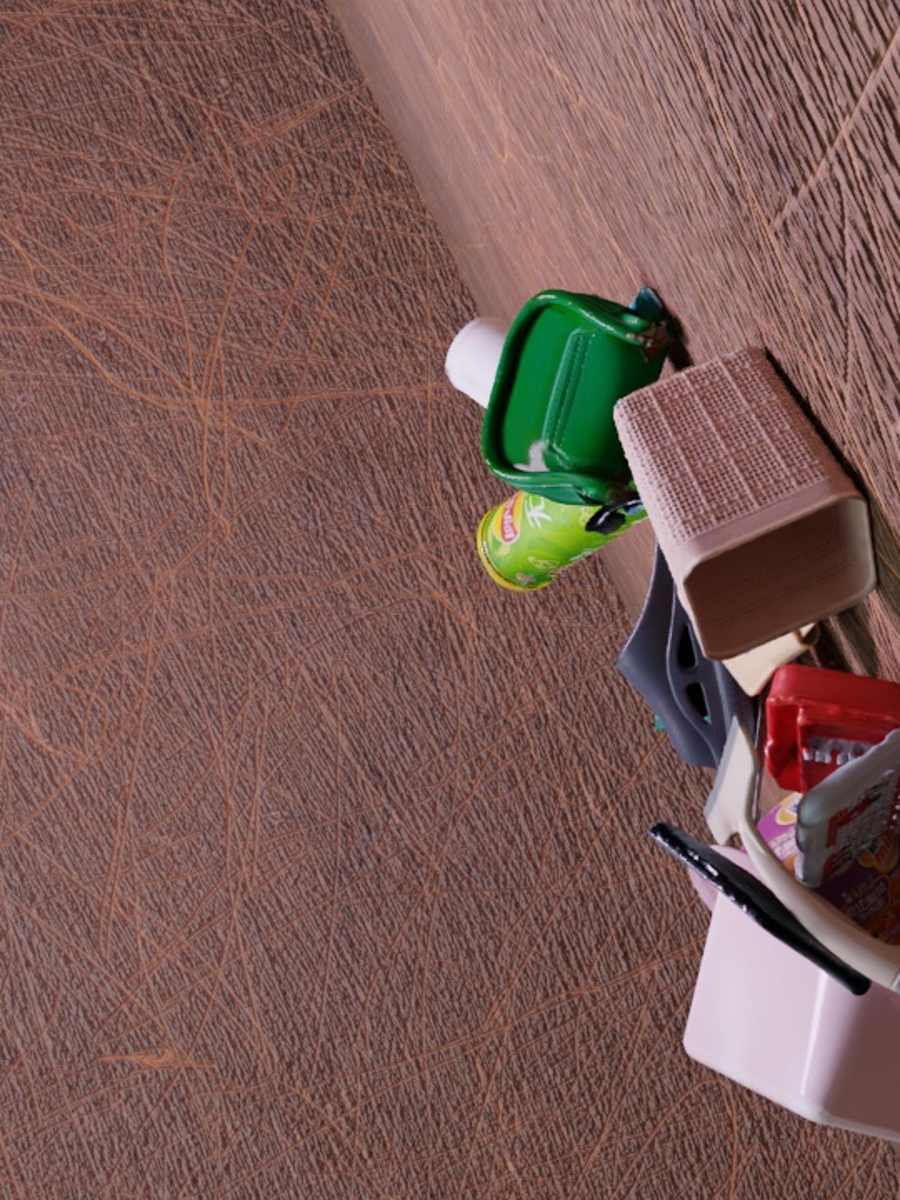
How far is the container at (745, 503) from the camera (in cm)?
72.3
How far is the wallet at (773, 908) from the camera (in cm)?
81.5
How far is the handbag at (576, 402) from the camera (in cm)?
95.8
